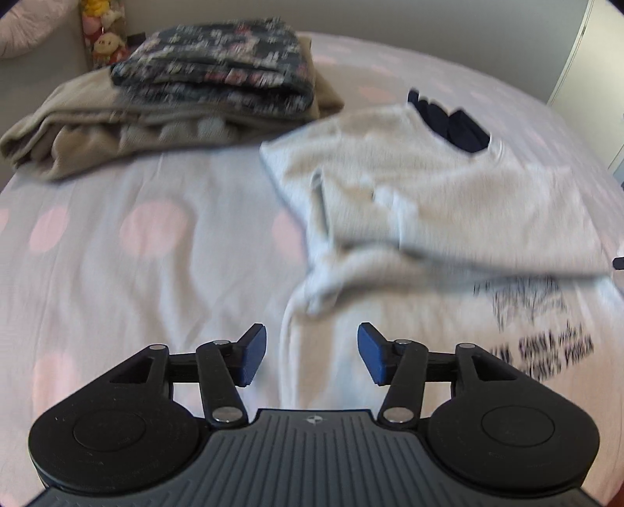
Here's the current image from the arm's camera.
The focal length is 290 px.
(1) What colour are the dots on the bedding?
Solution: Pale pink
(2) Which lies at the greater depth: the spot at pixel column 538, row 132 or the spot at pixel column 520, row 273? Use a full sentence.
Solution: Between the spot at pixel column 538, row 132 and the spot at pixel column 520, row 273, the greater distance from the camera belongs to the spot at pixel column 538, row 132.
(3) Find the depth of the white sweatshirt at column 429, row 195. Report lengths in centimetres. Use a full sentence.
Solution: Seen from the camera, the white sweatshirt at column 429, row 195 lies at a depth of 25.3 cm.
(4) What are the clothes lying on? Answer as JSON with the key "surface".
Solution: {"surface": "bed"}
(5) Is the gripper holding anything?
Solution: No, it's empty
